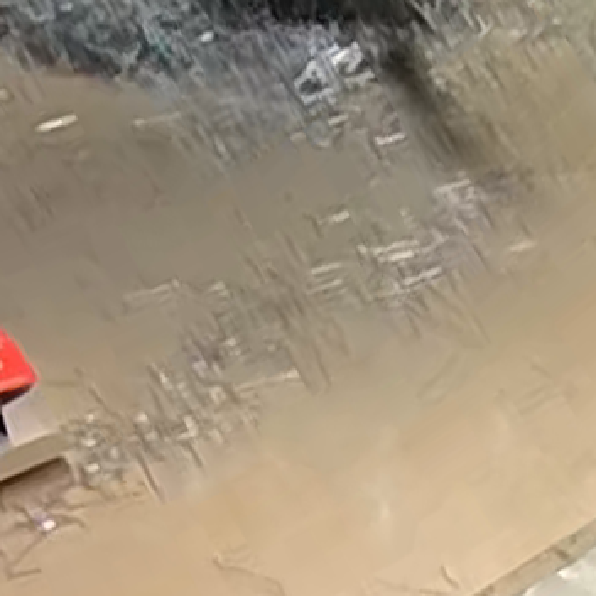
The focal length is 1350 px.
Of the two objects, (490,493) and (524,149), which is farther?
(524,149)

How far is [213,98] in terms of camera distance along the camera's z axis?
0.856 meters

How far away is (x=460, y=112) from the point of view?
0.834 m

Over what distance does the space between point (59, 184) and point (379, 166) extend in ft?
0.610

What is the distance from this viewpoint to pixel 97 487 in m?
0.562

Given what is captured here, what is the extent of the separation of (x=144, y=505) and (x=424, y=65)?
433 mm

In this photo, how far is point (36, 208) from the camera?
807mm

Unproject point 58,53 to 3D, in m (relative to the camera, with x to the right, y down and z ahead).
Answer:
(-0.161, -0.165, 0.952)

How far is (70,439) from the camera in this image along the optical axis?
22.98 inches

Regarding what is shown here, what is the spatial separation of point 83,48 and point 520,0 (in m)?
0.300

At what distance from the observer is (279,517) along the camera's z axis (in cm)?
52.6

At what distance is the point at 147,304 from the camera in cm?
67.6

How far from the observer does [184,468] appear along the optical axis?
568 millimetres

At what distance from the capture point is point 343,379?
606mm

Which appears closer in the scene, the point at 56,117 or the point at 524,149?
the point at 524,149

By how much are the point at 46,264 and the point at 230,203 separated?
0.377ft

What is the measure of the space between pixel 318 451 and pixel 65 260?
10.80 inches

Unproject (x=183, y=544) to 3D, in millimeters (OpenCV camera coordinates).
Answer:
(-45, 97, 528)

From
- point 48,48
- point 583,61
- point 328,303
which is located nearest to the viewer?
point 328,303

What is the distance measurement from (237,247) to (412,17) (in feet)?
0.843

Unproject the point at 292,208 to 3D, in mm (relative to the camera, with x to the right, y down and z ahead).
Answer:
(-2, -48, 738)

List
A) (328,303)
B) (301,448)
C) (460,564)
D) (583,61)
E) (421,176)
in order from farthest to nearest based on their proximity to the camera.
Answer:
1. (583,61)
2. (421,176)
3. (328,303)
4. (301,448)
5. (460,564)

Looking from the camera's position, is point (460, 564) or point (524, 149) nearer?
point (460, 564)
